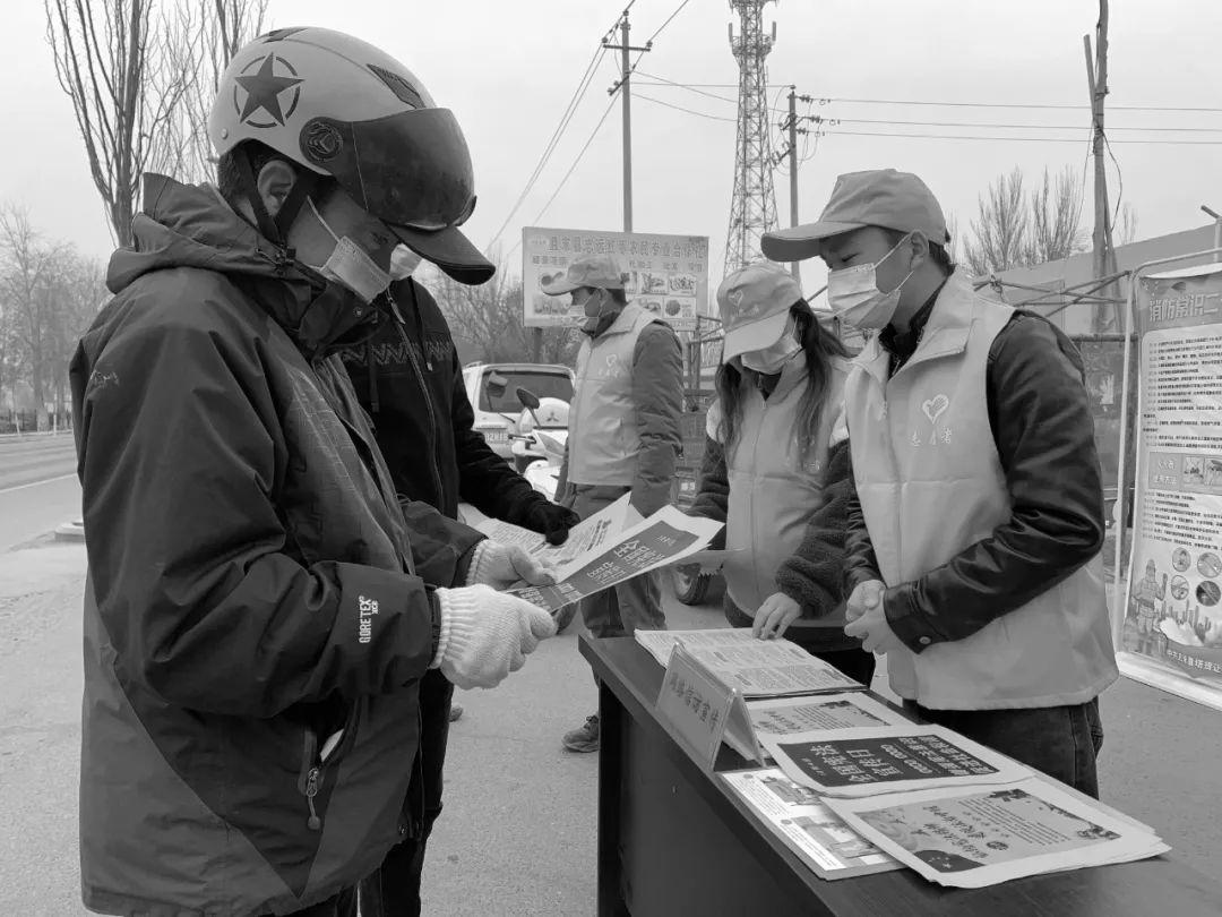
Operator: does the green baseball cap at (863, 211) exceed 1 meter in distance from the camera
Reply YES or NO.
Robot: YES.
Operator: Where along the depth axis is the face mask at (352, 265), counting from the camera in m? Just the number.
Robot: 1.48
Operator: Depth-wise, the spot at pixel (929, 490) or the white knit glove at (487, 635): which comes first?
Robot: white knit glove at (487, 635)
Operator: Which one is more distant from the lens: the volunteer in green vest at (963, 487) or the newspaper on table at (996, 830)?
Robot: volunteer in green vest
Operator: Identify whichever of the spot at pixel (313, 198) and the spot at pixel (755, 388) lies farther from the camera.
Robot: spot at pixel (755, 388)
